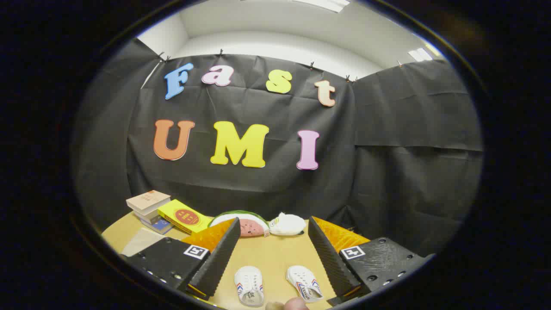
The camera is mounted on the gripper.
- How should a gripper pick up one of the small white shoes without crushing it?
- Grip it gently by its sides and lift it slowly.
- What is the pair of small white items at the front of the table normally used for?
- Wearing on the feet
- Of the point at (x=227, y=100) and the point at (x=287, y=224), which is a longer way from the camera? Answer in a sentence.
- Depth comparison of the point at (x=227, y=100) and the point at (x=287, y=224): the farther is the point at (x=227, y=100).
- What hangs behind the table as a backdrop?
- A black cloth with large colourful letters on it hangs behind the table.
